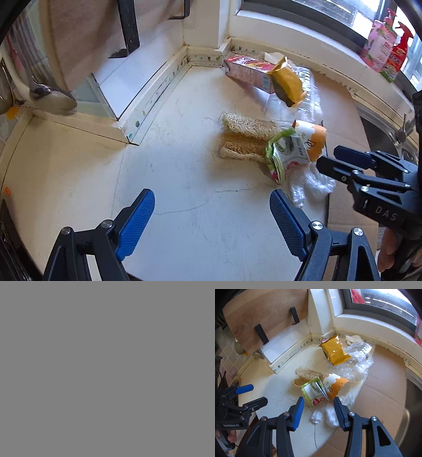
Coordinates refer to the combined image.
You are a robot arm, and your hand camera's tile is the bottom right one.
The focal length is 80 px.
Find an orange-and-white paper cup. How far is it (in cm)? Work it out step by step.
Location: (334, 384)
Edges: (326, 392), (339, 376)
Apparent size = sqrt((339 - 326)^2 + (392 - 376)^2) = 21 px
Real size: about 4.7 cm
Distance = focal length * real size / apparent size = 80 * 4.7 / 21 = 17.9 cm
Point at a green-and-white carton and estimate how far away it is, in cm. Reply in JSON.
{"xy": [314, 392], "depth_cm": 19.6}
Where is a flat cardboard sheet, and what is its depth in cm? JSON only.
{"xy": [383, 385], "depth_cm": 17.1}
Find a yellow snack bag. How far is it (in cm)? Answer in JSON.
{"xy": [335, 352], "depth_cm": 18.9}
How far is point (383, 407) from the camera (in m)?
0.14
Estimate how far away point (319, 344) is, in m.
0.38
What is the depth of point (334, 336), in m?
0.20
